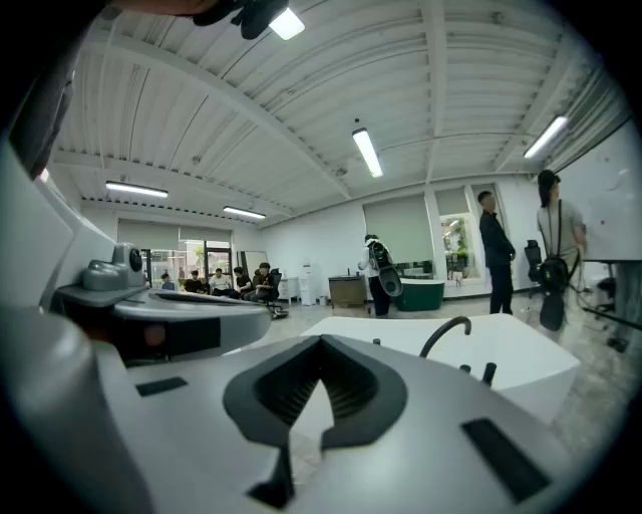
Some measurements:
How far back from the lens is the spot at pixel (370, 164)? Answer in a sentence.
Judging by eye, the spot at pixel (370, 164) is 2.09 m from the camera.
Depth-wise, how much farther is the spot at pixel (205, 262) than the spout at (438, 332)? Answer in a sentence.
The spot at pixel (205, 262) is farther from the camera than the spout at (438, 332) by 3.70 m.
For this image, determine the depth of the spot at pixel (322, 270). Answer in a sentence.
The camera is separated from the spot at pixel (322, 270) by 4.31 m.
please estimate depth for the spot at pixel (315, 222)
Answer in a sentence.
Looking through the camera, the spot at pixel (315, 222) is about 4.40 m away.
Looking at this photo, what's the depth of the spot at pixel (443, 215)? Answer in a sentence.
The depth of the spot at pixel (443, 215) is 2.87 m.
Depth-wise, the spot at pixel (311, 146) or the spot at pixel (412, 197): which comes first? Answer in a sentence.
Between the spot at pixel (311, 146) and the spot at pixel (412, 197), the lens is nearest to the spot at pixel (311, 146).
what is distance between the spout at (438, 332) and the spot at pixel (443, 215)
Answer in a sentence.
The spot at pixel (443, 215) lies at a distance from the spout at (438, 332) of about 3.73 m.
